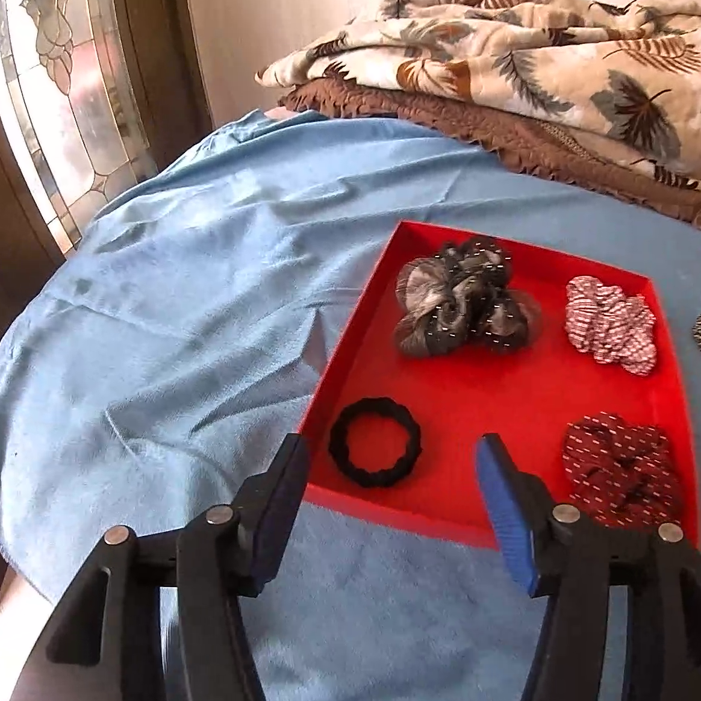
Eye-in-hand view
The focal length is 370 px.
Prompt: A crop window starts centred on the image; to bring it closer to the dark red dotted scrunchie located at [620, 478], should it slide left or right? Return JSON.
Response: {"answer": "right"}

Prompt: Were the dark red dotted scrunchie located at [620, 478] swapped with the grey-black scrunchie located at [461, 303], would the dark red dotted scrunchie located at [620, 478] move toward the left side of the frame? Return JSON.
Response: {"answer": "yes"}

Prompt: If the photo were cut vertically halfway between the grey-black scrunchie located at [461, 303] and the red checked scrunchie located at [611, 324], would the grey-black scrunchie located at [461, 303] be on the right or left piece? Return JSON.
Response: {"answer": "left"}

Prompt: Calling sorted(objects, key=lambda o: o.y) on pixel coordinates with y pointing down, which is first, the grey-black scrunchie located at [461, 303] or the dark red dotted scrunchie located at [620, 478]? Return JSON.
Response: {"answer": "the grey-black scrunchie"}

Prompt: Starting from the centre of the picture, which direction leads toward the blue cloth located at [156, 315], left or right? Return JSON.
Response: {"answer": "left"}

